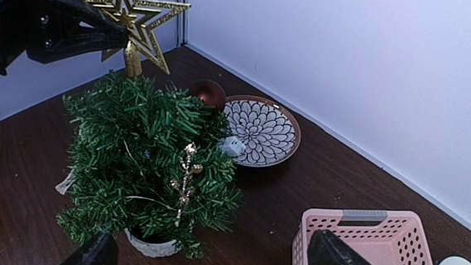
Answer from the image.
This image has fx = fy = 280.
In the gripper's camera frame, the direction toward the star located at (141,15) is up.
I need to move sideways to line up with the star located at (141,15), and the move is 5 cm to the left.
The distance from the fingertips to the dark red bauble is 23 cm.
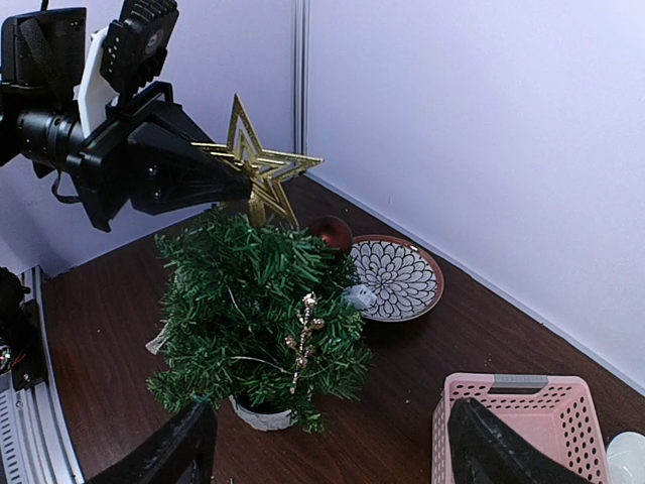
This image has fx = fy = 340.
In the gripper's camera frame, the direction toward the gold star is up.
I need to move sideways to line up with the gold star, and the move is 4 cm to the left.
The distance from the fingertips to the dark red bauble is 23 cm.
